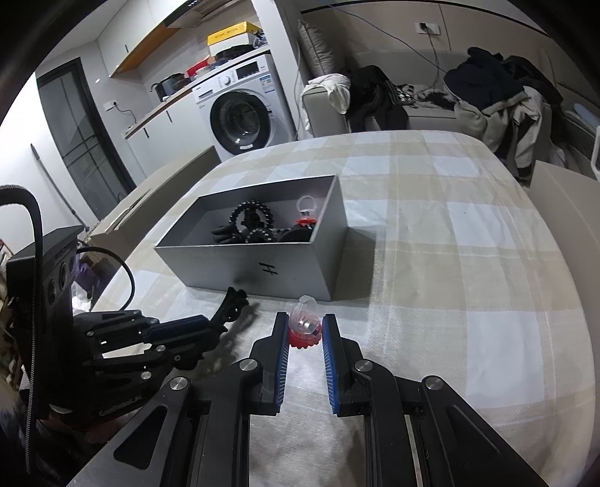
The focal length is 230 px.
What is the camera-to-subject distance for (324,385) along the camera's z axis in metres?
0.14

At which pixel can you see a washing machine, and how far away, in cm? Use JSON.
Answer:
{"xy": [244, 112], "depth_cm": 124.1}

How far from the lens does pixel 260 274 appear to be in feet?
0.60

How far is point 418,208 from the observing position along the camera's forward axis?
23.8 centimetres

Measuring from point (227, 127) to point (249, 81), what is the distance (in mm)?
377

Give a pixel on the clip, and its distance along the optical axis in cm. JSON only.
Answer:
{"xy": [234, 304], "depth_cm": 19.4}

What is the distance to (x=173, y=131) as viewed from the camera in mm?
1467

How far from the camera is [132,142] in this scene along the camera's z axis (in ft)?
5.29

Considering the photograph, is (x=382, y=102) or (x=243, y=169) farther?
(x=382, y=102)

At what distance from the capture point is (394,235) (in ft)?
0.72

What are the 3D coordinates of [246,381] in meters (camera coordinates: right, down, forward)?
(-0.021, 0.041, 0.069)

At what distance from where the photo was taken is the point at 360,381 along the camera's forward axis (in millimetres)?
72

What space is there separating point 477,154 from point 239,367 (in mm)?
458

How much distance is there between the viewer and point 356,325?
16.5cm

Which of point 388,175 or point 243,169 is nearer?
point 388,175

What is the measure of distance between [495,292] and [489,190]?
17.1cm

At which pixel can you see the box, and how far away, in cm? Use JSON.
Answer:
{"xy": [263, 262], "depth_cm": 17.0}

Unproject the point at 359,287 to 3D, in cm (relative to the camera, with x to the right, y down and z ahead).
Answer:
(4.4, 2.3, 18.8)

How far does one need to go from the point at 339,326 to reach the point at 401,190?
7.77 inches

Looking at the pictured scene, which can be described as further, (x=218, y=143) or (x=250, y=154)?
(x=218, y=143)
